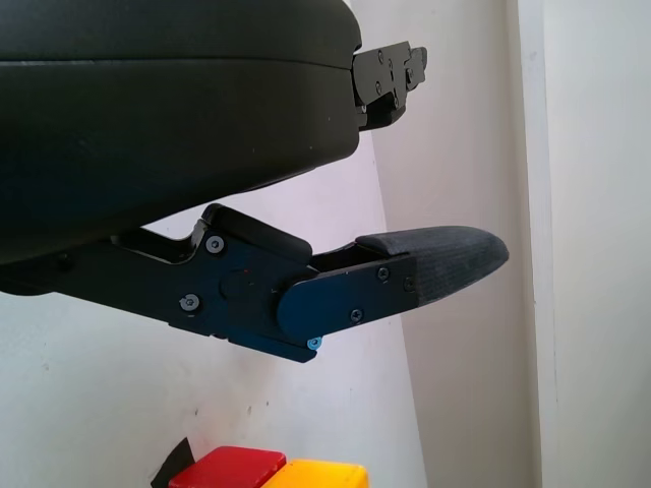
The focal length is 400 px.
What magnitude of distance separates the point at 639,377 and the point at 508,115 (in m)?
0.401

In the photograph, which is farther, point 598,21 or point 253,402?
point 598,21

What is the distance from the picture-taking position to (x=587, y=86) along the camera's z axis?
43.5 centimetres

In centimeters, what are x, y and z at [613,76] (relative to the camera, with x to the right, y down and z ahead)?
(31.4, -17.7, 42.8)

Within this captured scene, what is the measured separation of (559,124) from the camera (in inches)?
17.75

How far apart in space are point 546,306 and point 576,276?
0.077m

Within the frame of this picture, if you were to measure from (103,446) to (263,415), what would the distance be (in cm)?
11.7

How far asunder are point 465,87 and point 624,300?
1.110 ft

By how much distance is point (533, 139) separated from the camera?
1.358ft

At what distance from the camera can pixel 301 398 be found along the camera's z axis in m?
0.308

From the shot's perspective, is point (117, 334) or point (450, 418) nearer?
point (117, 334)

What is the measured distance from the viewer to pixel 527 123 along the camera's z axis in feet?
1.347

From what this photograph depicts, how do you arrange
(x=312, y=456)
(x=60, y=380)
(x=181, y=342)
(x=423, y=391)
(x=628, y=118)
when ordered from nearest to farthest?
(x=60, y=380) → (x=181, y=342) → (x=312, y=456) → (x=628, y=118) → (x=423, y=391)

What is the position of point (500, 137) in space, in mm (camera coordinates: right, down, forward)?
(200, -116, 450)

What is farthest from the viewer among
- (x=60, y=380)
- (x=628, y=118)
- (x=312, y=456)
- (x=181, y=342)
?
(x=628, y=118)

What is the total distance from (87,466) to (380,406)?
0.367m

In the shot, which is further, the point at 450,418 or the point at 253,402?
the point at 450,418

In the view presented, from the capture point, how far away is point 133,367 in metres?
0.179

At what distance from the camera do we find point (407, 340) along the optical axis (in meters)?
0.567

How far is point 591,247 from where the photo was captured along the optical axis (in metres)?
0.488

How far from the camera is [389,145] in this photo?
48.3cm

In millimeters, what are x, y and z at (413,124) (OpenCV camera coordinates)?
(105, -136, 468)

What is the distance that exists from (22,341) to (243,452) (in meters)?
0.126
